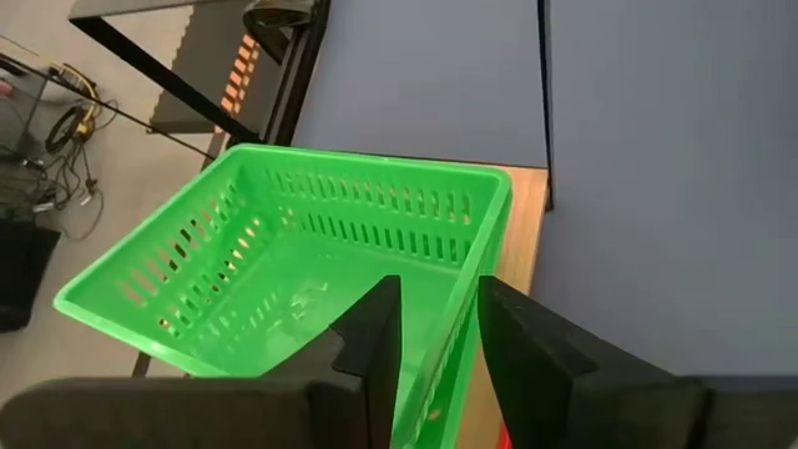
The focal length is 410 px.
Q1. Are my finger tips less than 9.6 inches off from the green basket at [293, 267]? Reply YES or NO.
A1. YES

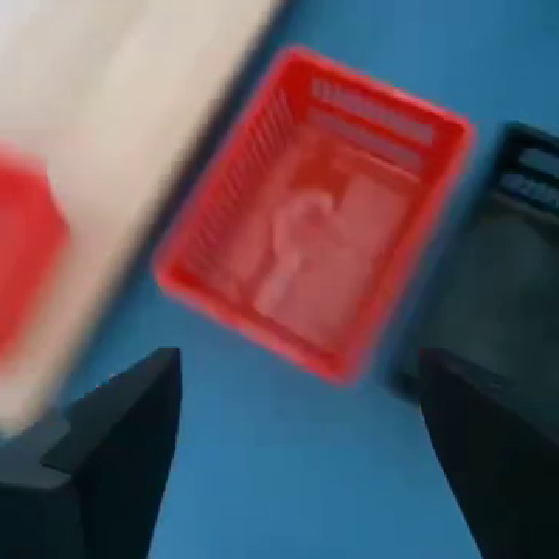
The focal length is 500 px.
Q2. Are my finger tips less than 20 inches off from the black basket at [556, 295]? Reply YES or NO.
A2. YES

